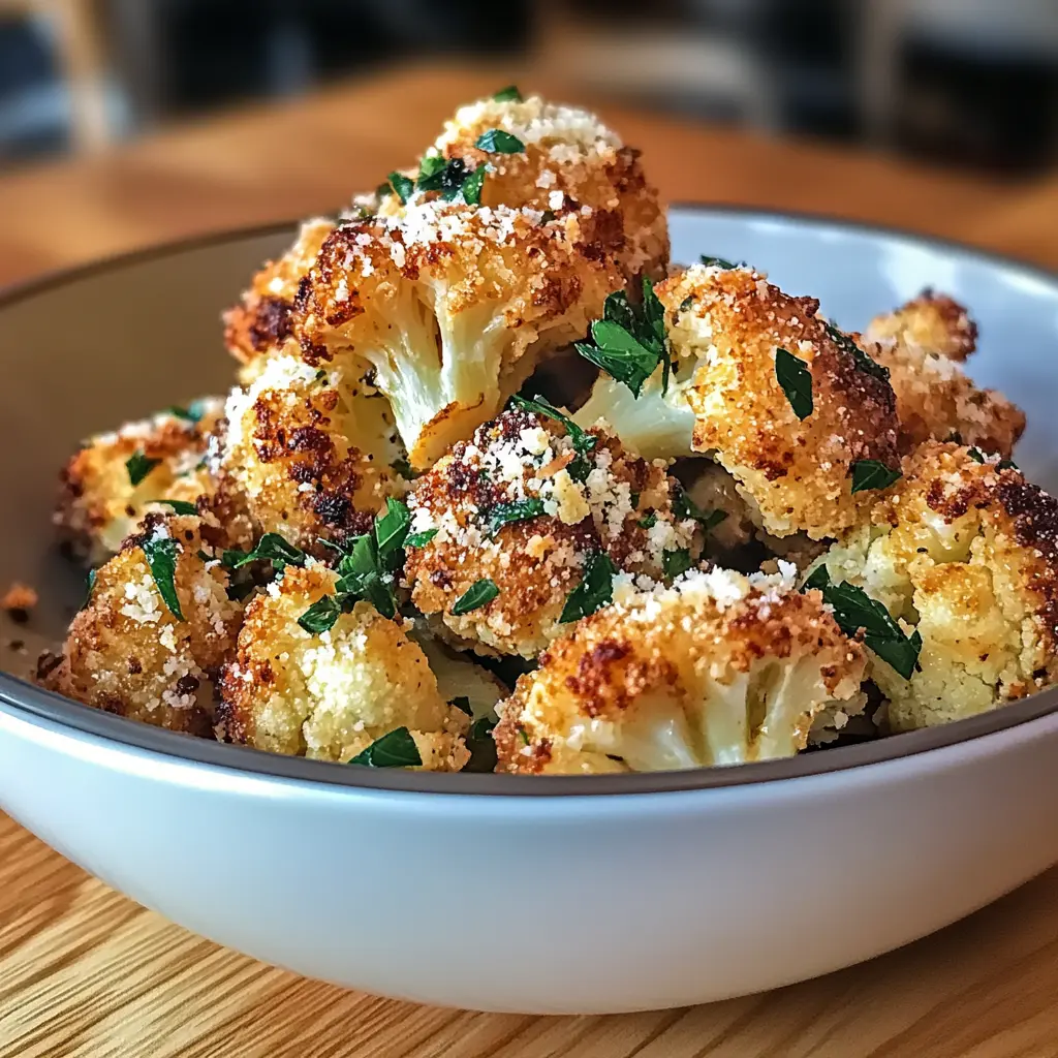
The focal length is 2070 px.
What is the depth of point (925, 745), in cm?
26.4
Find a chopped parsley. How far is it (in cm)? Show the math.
Location: (629, 340)
Endpoints: (632, 395), (644, 276)
Span in pixels = √((644 - 632)² + (395 - 276)²) = 120 px
Real span ≈ 1.9 cm
Distance from the camera = focal length × real span / span in pixels = 2070 × 1.9 / 120 = 32.8 cm
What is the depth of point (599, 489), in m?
0.318
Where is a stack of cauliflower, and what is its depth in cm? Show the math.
Location: (560, 496)
Endpoints: (63, 489), (1056, 511)
Span in pixels = √((1056 - 63)² + (511 - 489)²) = 993 px
Real span ≈ 15.6 cm
Distance from the camera = focal length × real span / span in pixels = 2070 × 15.6 / 993 = 32.5 cm
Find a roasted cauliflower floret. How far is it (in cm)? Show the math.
Location: (685, 681)
Endpoints: (497, 725), (856, 644)
Span in pixels = √((856 - 497)² + (725 - 644)²) = 368 px
Real span ≈ 5.2 cm
Distance from the camera = focal length × real span / span in pixels = 2070 × 5.2 / 368 = 29.2 cm
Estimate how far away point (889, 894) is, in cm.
27.6
